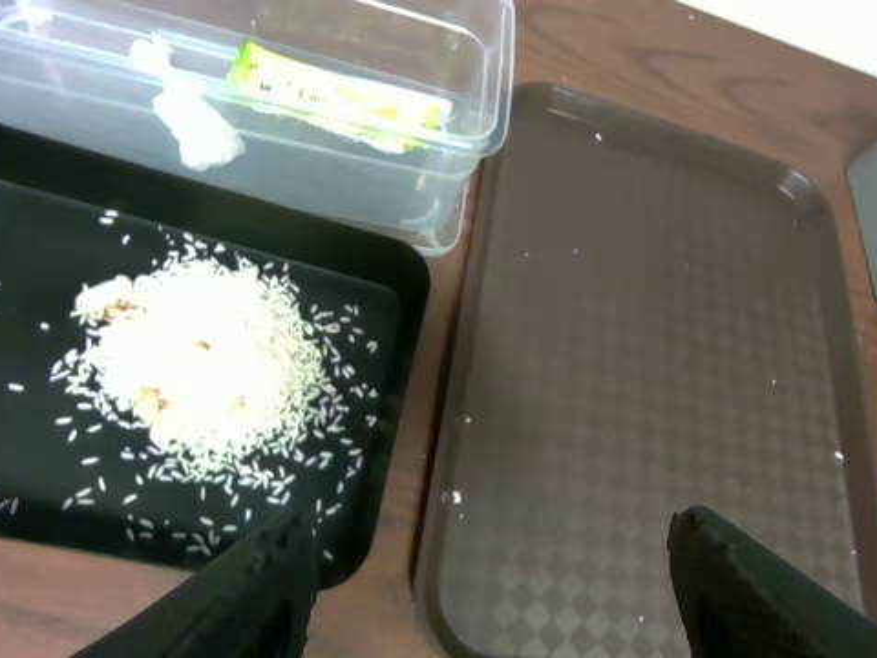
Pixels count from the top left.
If I wanted my jaws lined up with the black tray at (6, 194), how far would I slide sideways?
=> Best guess: 10.6 inches left.
how much to nudge the hand left or right for the brown tray at (656, 386)
=> From here, 4.4 inches right.
What advance is still needed to bring the fingertips level with the black tray at (6, 194)?
=> I'd say 10.0 inches.
Would moving the gripper 20 inches in its pointing direction leave it still before the brown tray at (656, 386)?
=> no
